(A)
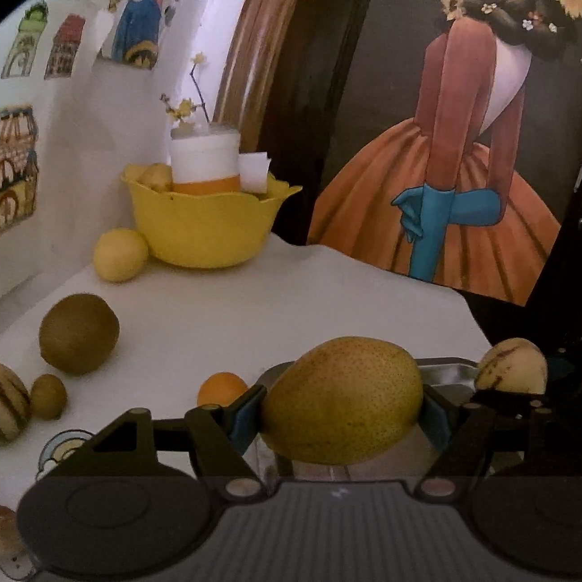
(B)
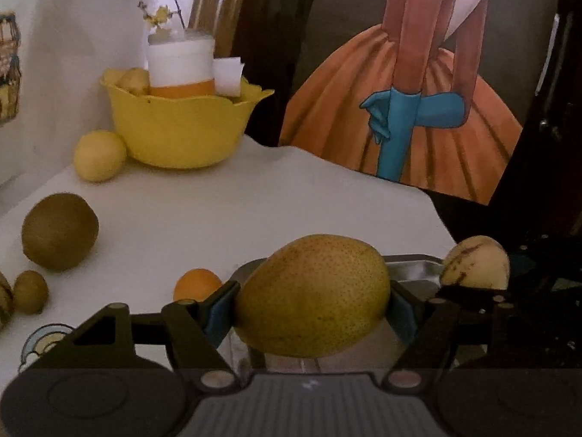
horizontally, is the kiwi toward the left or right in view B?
Left.
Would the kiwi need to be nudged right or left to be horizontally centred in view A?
Right.
